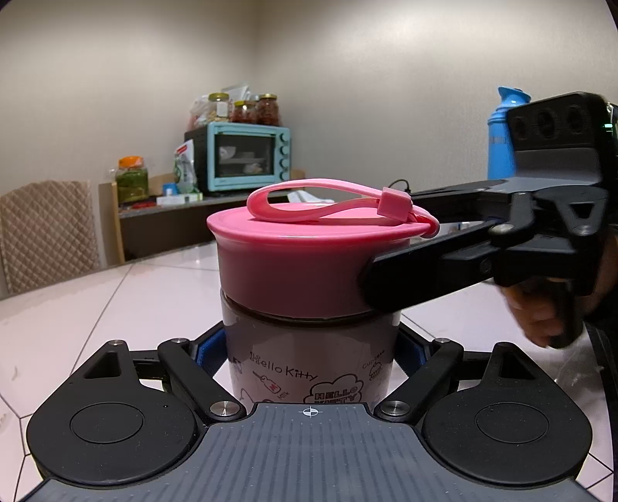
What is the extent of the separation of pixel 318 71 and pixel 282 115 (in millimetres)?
300

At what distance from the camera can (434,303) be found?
0.346 metres

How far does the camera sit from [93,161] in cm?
91.1

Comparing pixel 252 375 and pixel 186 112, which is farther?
pixel 186 112

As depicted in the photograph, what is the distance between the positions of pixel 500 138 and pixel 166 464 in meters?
0.572

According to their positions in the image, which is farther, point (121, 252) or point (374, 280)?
point (121, 252)

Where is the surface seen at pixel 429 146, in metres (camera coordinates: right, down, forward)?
(0.437, -0.395, 0.948)

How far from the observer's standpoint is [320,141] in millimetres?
1246

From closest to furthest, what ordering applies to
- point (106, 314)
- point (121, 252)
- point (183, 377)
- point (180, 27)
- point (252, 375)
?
point (183, 377), point (252, 375), point (106, 314), point (121, 252), point (180, 27)

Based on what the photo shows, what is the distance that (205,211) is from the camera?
1254mm

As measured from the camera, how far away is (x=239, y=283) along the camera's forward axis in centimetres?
9.0

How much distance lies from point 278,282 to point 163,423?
0.163 feet

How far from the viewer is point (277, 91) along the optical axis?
1.336m

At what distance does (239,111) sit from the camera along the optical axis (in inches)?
44.85

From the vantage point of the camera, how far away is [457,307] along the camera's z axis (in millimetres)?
332

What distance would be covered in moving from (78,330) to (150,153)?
1.115 meters

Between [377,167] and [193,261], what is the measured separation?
85.1cm

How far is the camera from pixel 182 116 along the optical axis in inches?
46.36

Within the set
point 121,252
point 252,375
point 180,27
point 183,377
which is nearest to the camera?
point 183,377

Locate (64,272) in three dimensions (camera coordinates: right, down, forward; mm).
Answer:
(-901, 65, 774)

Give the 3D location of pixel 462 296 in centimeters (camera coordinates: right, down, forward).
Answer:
(21.2, 5.8, 36.2)

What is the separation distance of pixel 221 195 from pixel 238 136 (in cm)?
27.5

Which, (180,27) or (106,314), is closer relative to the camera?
(106,314)
